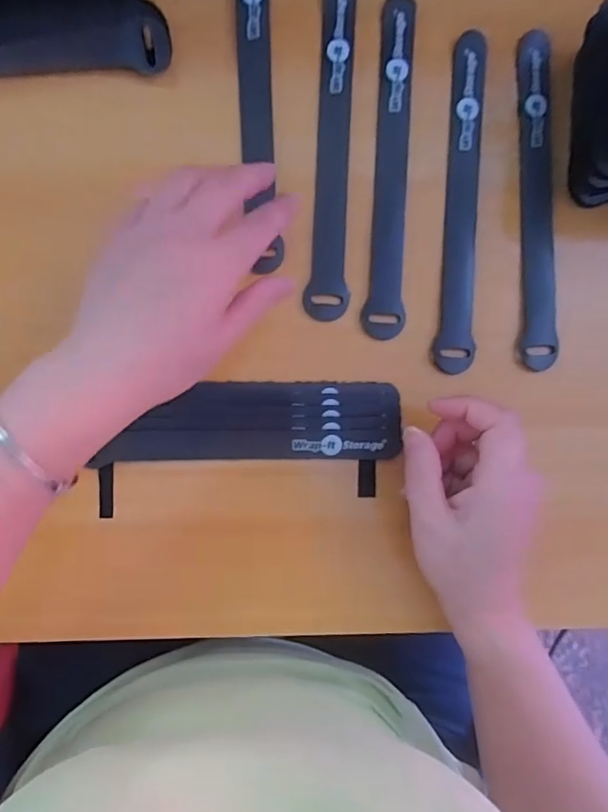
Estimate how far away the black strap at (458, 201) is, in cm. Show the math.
Edges: (467, 31), (452, 375)
Physical span ≈ 21.0 cm
Span in the image = √((467 - 452)² + (375 - 31)²) = 344 px
Focal length ≈ 550 px
Distance from the camera = focal length × physical span / span in the image = 550 × 21.0 / 344 = 33.6 cm
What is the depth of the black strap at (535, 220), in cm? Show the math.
Edges: (537, 29), (535, 371)
Physical span ≈ 21.1 cm
Span in the image = √((537 - 535)² + (371 - 29)²) = 342 px
Distance from the camera = focal length × physical span / span in the image = 550 × 21.1 / 342 = 33.9 cm
